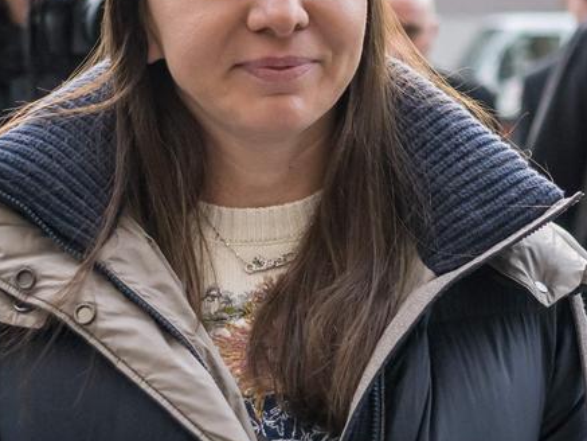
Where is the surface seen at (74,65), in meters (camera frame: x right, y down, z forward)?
(-0.44, -0.31, 3.31)

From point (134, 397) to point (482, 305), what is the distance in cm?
44

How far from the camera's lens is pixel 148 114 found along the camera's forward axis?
213cm

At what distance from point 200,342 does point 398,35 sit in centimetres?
63

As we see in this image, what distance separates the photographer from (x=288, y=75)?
6.46 ft

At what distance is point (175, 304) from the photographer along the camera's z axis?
6.36ft

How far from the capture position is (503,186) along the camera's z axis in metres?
2.00

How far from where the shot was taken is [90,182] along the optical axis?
2.00 m

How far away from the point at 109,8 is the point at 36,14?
120 centimetres

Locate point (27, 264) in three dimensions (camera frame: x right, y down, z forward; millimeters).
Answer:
(-306, 50, 1897)

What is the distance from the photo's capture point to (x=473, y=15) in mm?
22717

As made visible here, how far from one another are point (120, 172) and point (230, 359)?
266mm

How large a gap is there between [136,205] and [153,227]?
0.12 ft

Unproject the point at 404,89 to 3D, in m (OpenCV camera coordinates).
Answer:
(0.15, -0.17, 2.18)

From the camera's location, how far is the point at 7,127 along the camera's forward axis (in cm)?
208

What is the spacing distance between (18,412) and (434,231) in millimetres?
540

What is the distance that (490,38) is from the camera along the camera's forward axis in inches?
674

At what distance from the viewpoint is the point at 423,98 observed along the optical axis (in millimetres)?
2175
